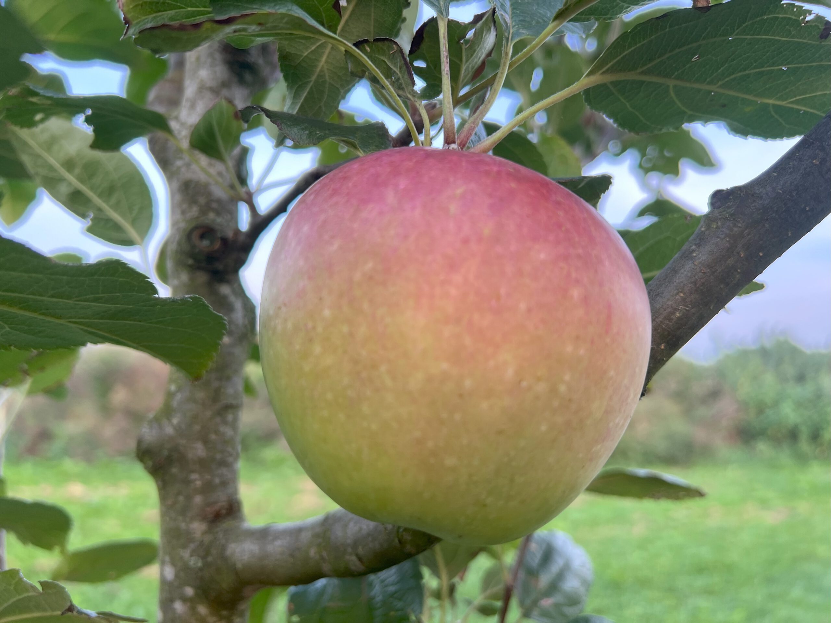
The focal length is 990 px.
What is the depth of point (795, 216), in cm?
22.1
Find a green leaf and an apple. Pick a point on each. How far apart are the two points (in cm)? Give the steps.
Green leaf: pixel (325, 131), depth ≈ 21.9 cm
Apple: pixel (452, 343), depth ≈ 18.5 cm
Offset across the image ≈ 5.3 cm
Depth offset = 21.9 - 18.5 = 3.4 cm
Straight-line distance = sqrt(offset across the image^2 + depth offset^2) = sqrt(5.3^2 + 3.4^2) = 6.3 cm
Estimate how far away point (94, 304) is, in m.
0.220
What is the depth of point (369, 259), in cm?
19.0
